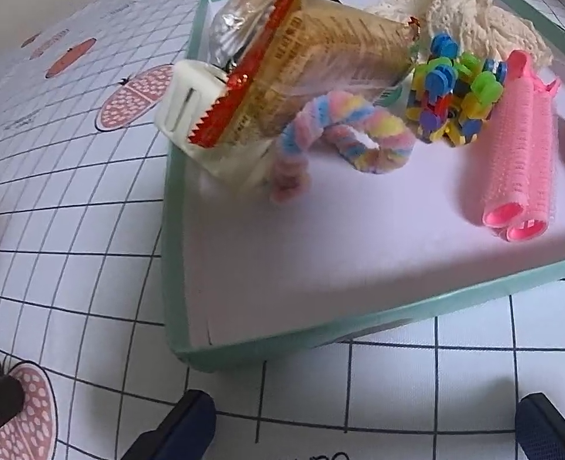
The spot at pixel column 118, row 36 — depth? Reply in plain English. The spot at pixel column 118, row 36 lies at roughly 326 mm from the camera.
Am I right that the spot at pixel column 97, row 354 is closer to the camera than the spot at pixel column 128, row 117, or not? Yes.
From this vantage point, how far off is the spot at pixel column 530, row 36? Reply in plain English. Looking through the camera, the spot at pixel column 530, row 36 is about 157 mm away.
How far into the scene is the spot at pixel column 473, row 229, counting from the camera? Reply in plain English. The spot at pixel column 473, row 229 sits 127 mm from the camera.
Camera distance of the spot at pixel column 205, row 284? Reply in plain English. The distance between the lens and the spot at pixel column 205, row 284 is 139 mm.
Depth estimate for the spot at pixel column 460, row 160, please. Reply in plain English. The spot at pixel column 460, row 160 is at a depth of 146 mm.
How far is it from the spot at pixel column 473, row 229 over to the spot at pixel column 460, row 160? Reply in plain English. The spot at pixel column 473, row 229 and the spot at pixel column 460, row 160 sit about 37 mm from each other.
